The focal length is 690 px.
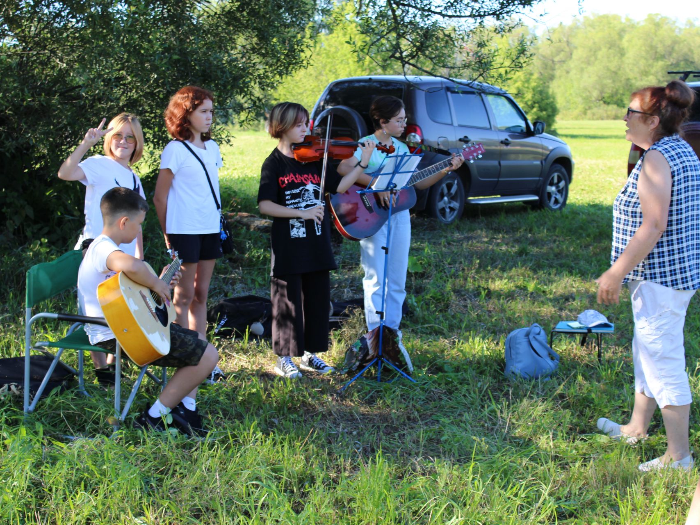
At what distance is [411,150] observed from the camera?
4.58 metres

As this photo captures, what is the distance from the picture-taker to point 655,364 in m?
3.28

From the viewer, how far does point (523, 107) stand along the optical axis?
35517 millimetres

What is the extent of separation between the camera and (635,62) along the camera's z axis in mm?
70842

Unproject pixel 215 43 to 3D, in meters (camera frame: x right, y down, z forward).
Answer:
(-1.15, -1.88, 5.86)

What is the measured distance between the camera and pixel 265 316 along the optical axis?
5194 millimetres

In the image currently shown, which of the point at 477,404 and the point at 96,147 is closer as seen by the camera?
the point at 477,404

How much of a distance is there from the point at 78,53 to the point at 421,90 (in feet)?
11.6

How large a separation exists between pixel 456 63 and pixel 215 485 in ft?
15.7

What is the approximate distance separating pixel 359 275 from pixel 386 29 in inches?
89.2

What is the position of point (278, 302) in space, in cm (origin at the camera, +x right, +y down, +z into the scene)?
(-46, 26, 438)

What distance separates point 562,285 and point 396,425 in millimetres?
3322

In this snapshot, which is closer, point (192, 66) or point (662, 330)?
point (662, 330)

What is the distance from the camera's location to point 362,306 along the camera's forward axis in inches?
222

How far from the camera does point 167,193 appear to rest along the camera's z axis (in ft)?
13.4

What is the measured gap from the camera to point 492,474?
3.16 metres

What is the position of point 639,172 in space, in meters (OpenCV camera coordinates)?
(1.34, -0.42, 3.22)

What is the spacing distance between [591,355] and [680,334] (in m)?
1.60

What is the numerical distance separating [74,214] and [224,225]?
2.77 metres

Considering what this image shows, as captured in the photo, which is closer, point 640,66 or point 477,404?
point 477,404

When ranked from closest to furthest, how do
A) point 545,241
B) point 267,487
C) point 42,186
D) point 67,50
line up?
point 267,487
point 67,50
point 42,186
point 545,241

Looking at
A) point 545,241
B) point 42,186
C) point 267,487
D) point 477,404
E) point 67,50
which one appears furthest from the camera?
point 545,241

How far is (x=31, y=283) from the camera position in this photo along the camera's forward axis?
3516 millimetres
